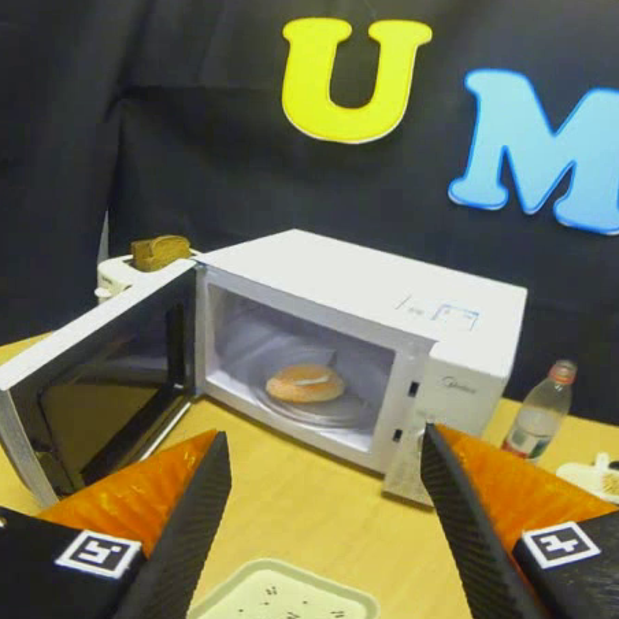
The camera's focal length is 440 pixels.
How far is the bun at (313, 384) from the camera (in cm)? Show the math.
True size ≈ 10.3 cm
Edge pixels: (266, 384), (343, 384)
Apparent size = 343 - 266 = 77 px
Distance from the camera = focal length × true size / apparent size = 440 × 10.3 / 77 = 58.9 cm
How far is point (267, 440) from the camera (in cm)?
54.9
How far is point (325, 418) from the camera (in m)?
0.538
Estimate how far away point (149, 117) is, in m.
1.116
